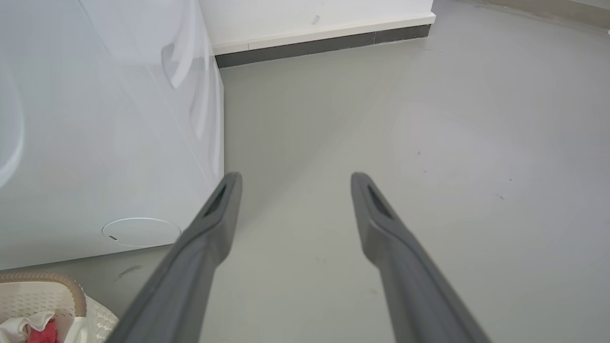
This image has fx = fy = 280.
### I'd like the distance from the camera to the point at (x=250, y=291). Answer in centimetres. Number only.
46.4

### Where in the image can you see the dark skirting? Write 'absent' for anything that's not in the picture.
(x=327, y=45)

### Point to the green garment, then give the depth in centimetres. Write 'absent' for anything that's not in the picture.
absent

